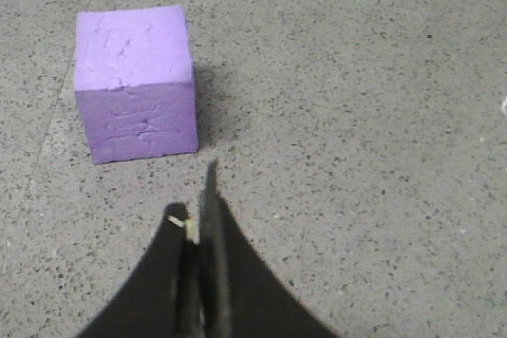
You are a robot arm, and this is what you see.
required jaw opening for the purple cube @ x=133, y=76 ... 5.6 cm
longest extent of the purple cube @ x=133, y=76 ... 8.0 cm
